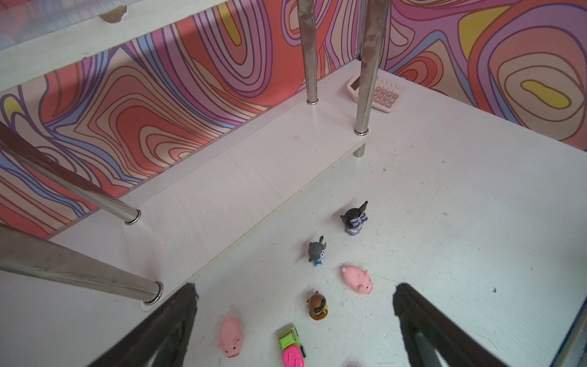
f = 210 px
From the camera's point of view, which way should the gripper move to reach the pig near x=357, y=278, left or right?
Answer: right
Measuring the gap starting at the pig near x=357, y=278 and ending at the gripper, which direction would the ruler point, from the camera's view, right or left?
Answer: left
